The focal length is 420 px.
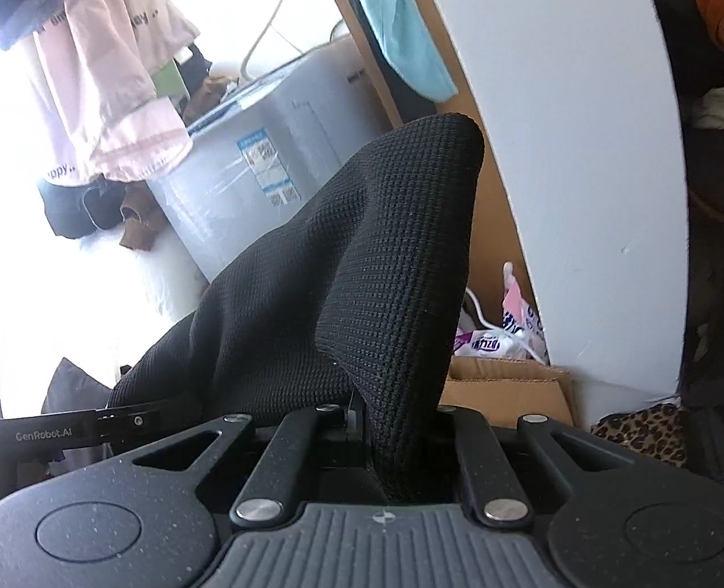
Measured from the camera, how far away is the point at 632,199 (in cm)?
43.9

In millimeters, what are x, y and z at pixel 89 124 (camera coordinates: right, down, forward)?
(-396, -239, 476)

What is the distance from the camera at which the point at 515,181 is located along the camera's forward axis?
0.493 meters

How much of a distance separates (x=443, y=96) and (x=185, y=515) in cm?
82.2

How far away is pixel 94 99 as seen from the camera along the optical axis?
45.3 cm

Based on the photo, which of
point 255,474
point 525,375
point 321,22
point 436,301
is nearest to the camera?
point 255,474

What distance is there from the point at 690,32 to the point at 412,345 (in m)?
1.056

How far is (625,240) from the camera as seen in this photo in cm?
47.7

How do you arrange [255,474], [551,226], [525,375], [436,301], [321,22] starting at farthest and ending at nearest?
1. [321,22]
2. [525,375]
3. [551,226]
4. [436,301]
5. [255,474]

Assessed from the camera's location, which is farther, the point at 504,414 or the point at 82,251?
the point at 82,251

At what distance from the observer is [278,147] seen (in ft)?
2.297

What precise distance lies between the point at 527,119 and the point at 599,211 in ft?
0.501

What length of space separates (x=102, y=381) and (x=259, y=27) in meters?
1.084

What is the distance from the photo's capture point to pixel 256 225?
82.9 centimetres

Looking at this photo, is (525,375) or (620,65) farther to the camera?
(525,375)

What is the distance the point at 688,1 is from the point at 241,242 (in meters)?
1.185

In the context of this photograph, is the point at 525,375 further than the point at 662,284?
Yes

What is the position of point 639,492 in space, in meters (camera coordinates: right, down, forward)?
(0.046, 0.034, 0.053)

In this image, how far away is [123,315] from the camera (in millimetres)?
1121

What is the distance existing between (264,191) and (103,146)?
1.092ft

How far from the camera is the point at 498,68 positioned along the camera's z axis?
409 millimetres

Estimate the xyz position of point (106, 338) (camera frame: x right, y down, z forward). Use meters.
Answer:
(-0.776, 0.135, 1.104)

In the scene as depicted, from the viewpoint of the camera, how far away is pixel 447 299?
0.098m
